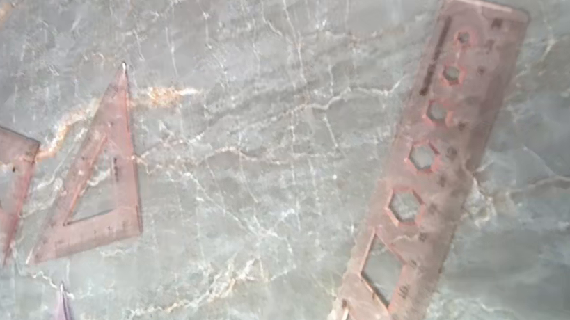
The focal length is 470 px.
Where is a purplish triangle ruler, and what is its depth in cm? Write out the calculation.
Pixel: (454, 105)
Edges: (366, 214), (449, 244)
Span in pixels = √((449 - 366)² + (244 - 214)²) = 88 px
True span ≈ 3.1 cm
Distance from the camera = focal length × true span / span in pixels = 470 × 3.1 / 88 = 16.6 cm
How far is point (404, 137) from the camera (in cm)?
17.9
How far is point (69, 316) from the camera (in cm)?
24.2
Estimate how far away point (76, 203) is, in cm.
25.1
